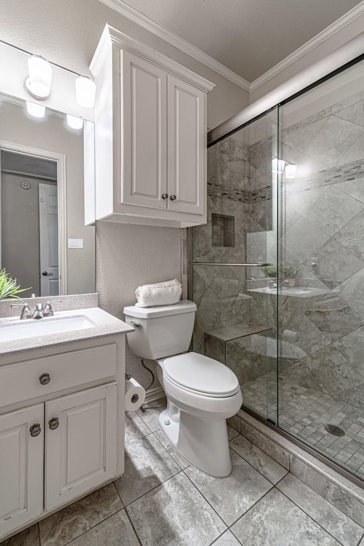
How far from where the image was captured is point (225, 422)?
4.34ft

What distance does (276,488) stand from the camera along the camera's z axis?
1241mm

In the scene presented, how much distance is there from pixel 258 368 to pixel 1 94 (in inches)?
86.0

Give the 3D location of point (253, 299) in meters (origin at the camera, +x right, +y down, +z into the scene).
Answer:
(0.49, 0.18, 1.74)

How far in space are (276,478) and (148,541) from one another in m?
0.66

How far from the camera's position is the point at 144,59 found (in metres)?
1.35

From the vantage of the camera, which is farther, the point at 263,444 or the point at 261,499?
the point at 263,444

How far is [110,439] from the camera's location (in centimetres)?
113

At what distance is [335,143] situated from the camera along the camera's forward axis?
1.66 metres

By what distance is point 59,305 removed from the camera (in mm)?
1463

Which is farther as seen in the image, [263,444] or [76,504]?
[263,444]

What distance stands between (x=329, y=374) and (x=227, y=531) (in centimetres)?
105

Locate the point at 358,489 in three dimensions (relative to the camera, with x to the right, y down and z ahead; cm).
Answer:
(75, 92, 113)

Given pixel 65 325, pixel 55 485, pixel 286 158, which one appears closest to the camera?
pixel 55 485

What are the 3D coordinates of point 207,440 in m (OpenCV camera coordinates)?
(0.13, 0.84, 1.32)

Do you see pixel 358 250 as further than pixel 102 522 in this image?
Yes

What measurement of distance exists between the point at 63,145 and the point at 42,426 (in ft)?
4.67

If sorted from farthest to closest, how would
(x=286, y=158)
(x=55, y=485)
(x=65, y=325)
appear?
(x=286, y=158) > (x=65, y=325) > (x=55, y=485)

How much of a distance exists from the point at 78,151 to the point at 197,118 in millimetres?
775

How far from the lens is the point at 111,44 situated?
4.08 ft

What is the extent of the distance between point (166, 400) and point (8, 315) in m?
1.22

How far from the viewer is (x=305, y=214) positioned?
5.44 feet

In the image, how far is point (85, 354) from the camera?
1027 millimetres
